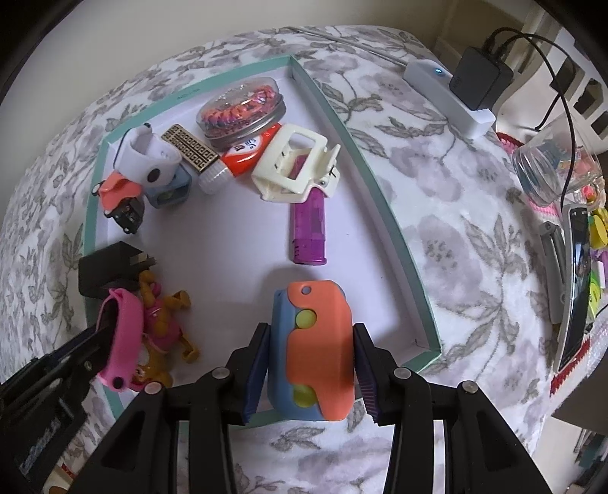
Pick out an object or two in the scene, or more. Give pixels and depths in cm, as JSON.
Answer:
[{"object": "orange-and-blue toy", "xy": [314, 350], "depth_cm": 10.0}, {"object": "teal tray", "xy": [384, 205], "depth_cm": 13.0}]

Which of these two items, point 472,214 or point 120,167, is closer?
point 120,167

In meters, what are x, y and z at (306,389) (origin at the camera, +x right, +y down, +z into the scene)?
(-0.001, 0.055, 0.095)

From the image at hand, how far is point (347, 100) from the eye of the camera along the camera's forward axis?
0.185m

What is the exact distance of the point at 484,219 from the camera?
156 millimetres

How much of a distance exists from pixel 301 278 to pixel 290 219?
1.64 inches

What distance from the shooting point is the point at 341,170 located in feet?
0.535

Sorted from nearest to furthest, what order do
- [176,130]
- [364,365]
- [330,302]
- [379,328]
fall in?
1. [364,365]
2. [330,302]
3. [379,328]
4. [176,130]

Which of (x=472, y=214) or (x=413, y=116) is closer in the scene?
(x=472, y=214)

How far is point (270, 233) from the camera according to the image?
154 millimetres

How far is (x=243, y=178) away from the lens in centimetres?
16.4

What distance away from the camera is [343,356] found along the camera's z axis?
0.098m

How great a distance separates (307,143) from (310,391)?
6.76 inches

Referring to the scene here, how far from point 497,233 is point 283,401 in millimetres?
207

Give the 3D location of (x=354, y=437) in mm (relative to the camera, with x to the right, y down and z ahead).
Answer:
(31, 115, 126)

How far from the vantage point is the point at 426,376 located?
0.134 metres

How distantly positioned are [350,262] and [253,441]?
0.466 feet

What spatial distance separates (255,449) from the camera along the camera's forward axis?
0.125 m
